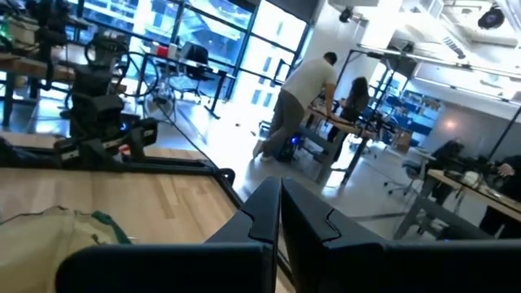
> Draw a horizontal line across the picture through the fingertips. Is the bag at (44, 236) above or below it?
In the picture, the bag at (44, 236) is below the fingertips.
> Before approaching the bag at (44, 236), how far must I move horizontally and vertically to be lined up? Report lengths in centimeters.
Needs 27.8 centimeters to the left and 16.5 centimeters down to point at the bag at (44, 236).
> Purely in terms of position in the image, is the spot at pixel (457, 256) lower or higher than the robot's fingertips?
The spot at pixel (457, 256) is lower in the image.
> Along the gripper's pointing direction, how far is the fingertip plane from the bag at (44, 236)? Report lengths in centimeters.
Around 16.9 centimeters to go.
